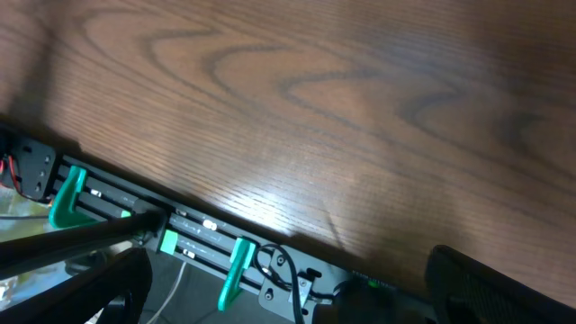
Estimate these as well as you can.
Is the spot at (422,292) more in the foreground than the spot at (116,95)?
[1] No
[2] Yes
[2] Yes
how far away is the spot at (422,292) from the spot at (191,136)
[1] 15.8 centimeters
[2] 30.7 centimeters
[2] 30.7 centimeters
Tell me how far into the scene the spot at (125,234) sits, measured from the camera.
[1] 110.1 centimeters
[2] 13.8 centimeters
[3] 55.2 centimeters
[4] 27.6 centimeters
[4] 27.6 centimeters
Is distance camera to the spot at (227,227) smaller than 20 centimeters?
[1] No
[2] Yes
[1] No
How much is the distance from the spot at (125,234) to the spot at (227,227)?
[1] 9.8 centimeters
[2] 15.0 centimeters
[1] 9.8 centimeters
What distance separates the spot at (124,136) from the camera?
[1] 37.2 centimeters
[2] 18.9 centimeters
[3] 144.2 centimeters
[4] 73.3 centimeters
[1] 37.2 centimeters
